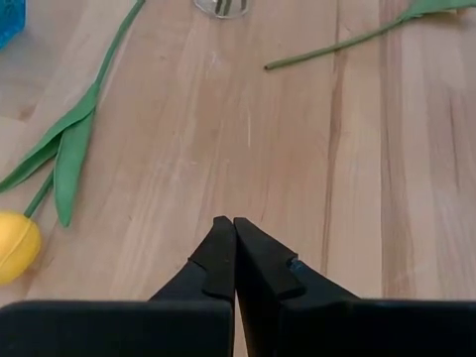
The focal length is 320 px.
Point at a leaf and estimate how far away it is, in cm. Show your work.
Location: (75, 137)
Edges: (55, 164), (80, 169)
Apparent size = sqrt((80 - 55)**2 + (169 - 164)**2) = 25 px
Physical size ~ 1.7 cm
Depth = focal length * physical size / apparent size = 320 * 1.7 / 25 = 21.8 cm
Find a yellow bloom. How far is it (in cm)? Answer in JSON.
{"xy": [5, 239], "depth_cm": 18.0}
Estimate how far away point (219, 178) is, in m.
0.246
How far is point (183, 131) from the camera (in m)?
0.256
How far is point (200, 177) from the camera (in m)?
0.244
